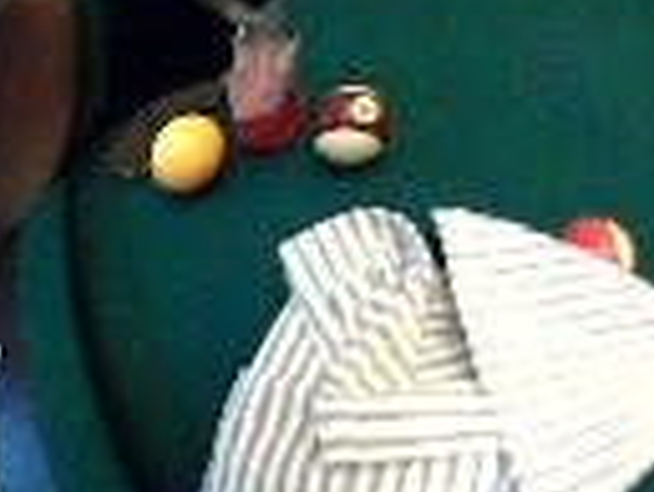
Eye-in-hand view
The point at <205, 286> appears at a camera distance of 29.2 cm.
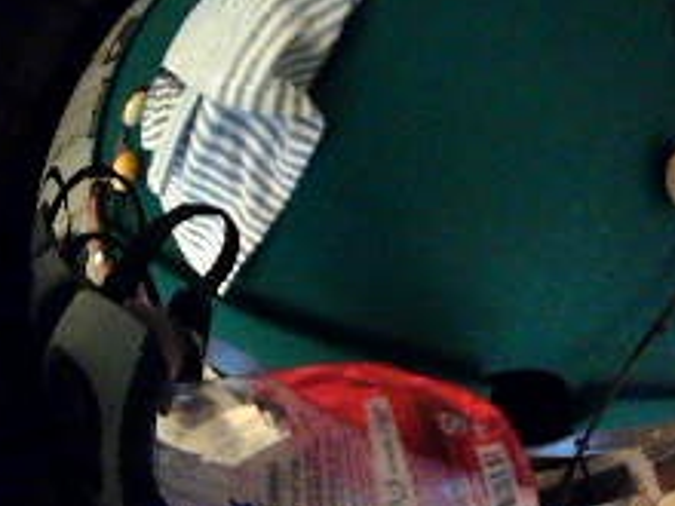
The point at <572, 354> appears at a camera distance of 14.1 cm.
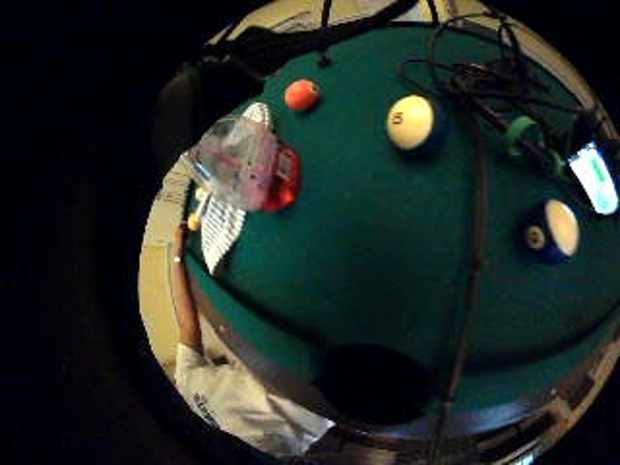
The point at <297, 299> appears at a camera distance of 17.7 cm.
